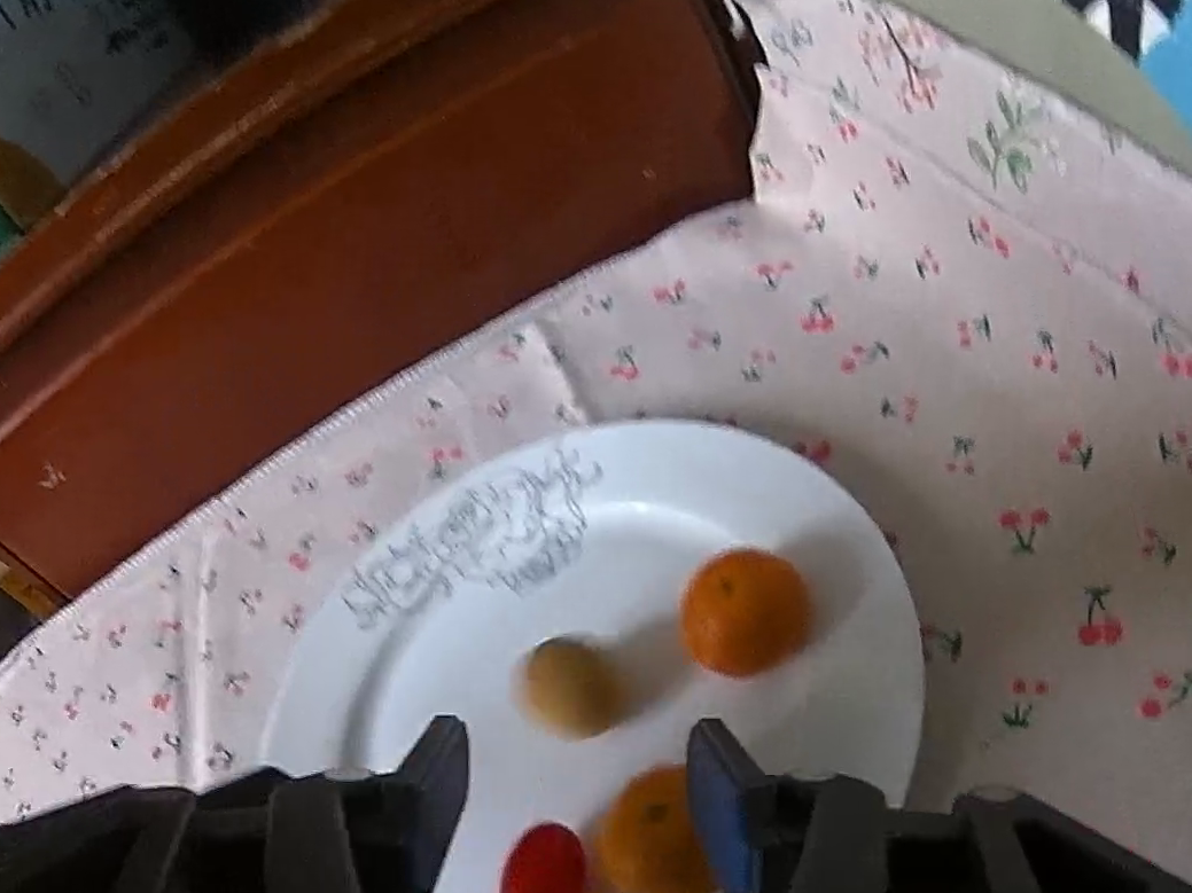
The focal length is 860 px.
the white plate camera distance:
27.8 cm
3D distance between the orange located at (x=743, y=612) and the white plate located at (x=578, y=534):
8.6 cm
object width the orange located at (x=743, y=612):
3.4 cm
the red cherry tomato located at (x=546, y=870) depth value:
19.3 cm
